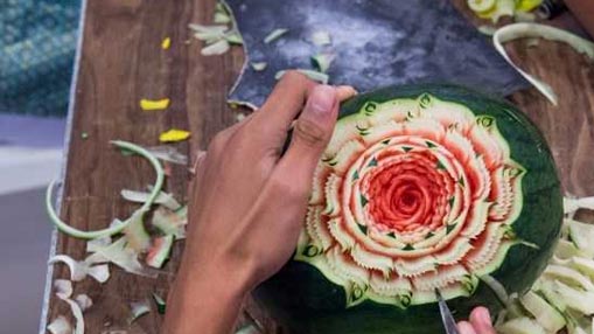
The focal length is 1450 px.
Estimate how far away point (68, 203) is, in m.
1.253
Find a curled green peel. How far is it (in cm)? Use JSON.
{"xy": [119, 224], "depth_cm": 123.4}
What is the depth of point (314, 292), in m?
1.081
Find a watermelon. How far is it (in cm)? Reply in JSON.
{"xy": [417, 216], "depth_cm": 108.8}
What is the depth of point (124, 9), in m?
1.393
